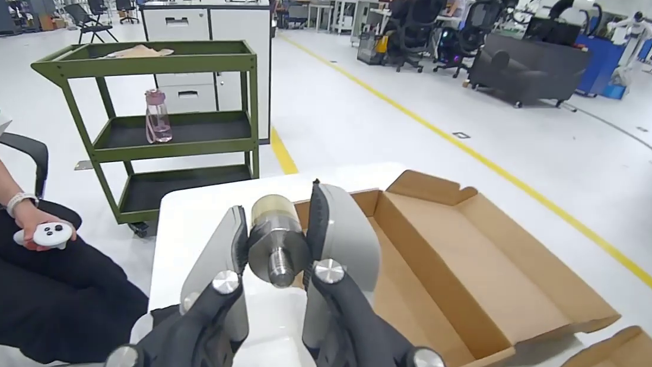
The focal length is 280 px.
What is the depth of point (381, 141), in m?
2.06
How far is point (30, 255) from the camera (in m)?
0.58
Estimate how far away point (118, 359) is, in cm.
6.9
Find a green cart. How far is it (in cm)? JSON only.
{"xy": [198, 133], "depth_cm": 126.5}
